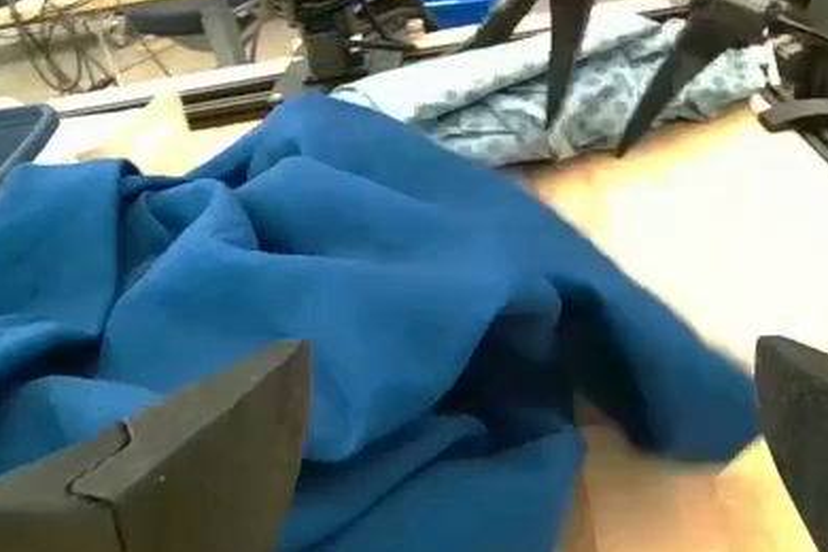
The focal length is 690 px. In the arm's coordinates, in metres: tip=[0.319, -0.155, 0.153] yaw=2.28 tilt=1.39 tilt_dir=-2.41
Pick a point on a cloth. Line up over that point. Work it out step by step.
Cloth: pixel (283, 291)
Going straight down, the gripper lands: below the picture
Offset right in the picture ≈ -0.068 m
Offset up in the picture ≈ 0.074 m
Picture right, in the arm's axes = (cos(yaw), sin(yaw)) = (cos(2.28), sin(2.28)) = (-0.651, 0.759)
Picture up, in the arm's axes = (-sin(yaw), cos(yaw)) = (-0.759, -0.651)
Move = offset right · picture right + offset up · picture up = -0.068 · (-0.651, 0.759) + 0.074 · (-0.759, -0.651) = (-0.012, -0.100) m
Goal = tip + move = (0.319, -0.155) + (-0.012, -0.100) = (0.307, -0.255) m
Distance to move = √((-0.012)² + (-0.100)²) = 0.101 m
Lined up to begin with (within 0.02 m)? 0.101 ≥ 0.02, so no
